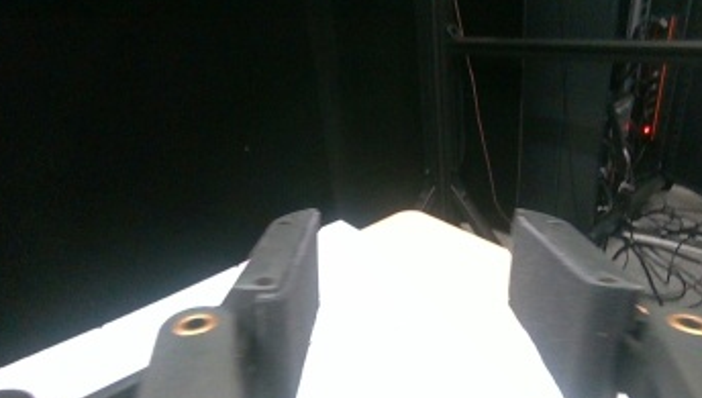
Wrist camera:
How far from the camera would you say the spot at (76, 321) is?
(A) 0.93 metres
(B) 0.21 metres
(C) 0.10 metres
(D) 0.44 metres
A
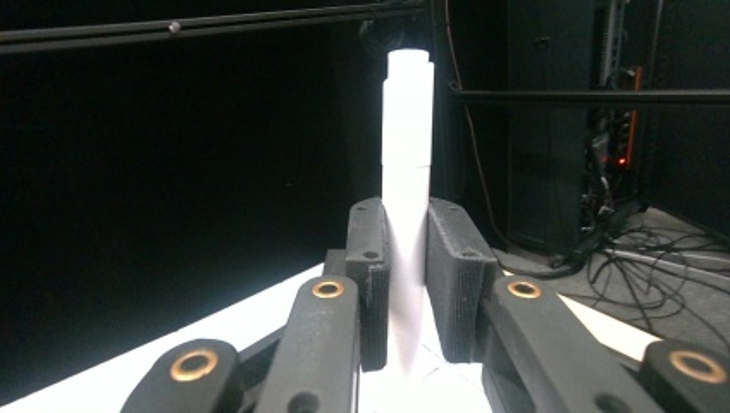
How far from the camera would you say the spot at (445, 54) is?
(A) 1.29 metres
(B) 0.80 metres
A
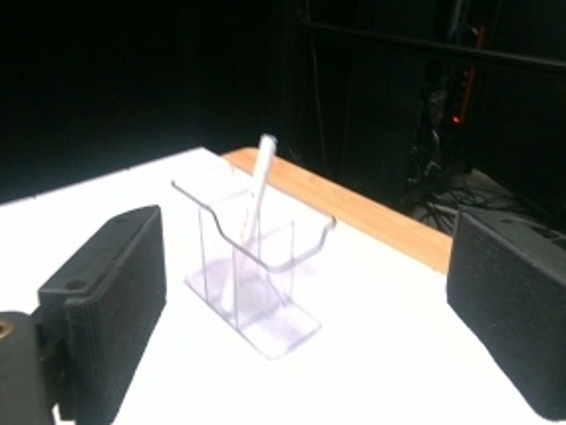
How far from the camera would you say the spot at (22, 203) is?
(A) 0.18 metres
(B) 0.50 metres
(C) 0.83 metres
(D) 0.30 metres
B
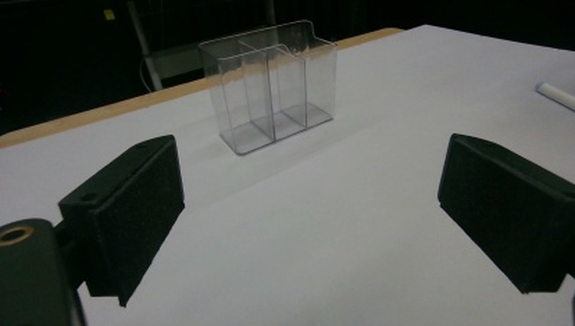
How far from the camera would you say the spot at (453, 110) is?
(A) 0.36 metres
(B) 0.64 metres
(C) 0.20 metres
A
